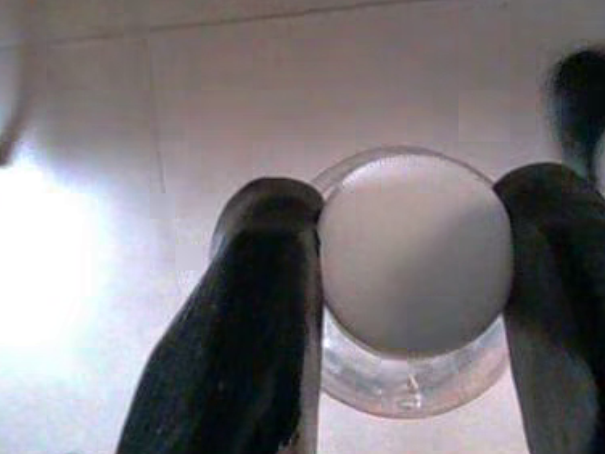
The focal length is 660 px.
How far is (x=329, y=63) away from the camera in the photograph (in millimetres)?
645

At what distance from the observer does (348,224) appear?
88 millimetres

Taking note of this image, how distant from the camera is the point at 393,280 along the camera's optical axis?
85 mm

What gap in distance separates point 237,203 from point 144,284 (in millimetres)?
715

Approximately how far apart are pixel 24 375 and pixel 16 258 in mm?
155

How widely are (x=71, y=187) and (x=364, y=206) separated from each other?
740mm

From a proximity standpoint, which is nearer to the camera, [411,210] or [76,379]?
[411,210]

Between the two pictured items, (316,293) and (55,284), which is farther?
(55,284)

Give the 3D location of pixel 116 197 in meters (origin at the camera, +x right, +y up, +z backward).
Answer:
(-0.209, 0.034, -0.761)

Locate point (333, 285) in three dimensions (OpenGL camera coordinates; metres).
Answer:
(0.004, -0.008, -0.087)

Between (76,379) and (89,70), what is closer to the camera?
(89,70)

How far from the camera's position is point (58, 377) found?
85.7 centimetres

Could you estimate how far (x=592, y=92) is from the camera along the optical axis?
57.2 cm

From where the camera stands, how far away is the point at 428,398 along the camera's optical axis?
0.367 feet

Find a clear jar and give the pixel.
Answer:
(415,266)

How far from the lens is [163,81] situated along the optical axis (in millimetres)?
720

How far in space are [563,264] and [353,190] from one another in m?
0.031

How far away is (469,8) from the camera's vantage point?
585 millimetres
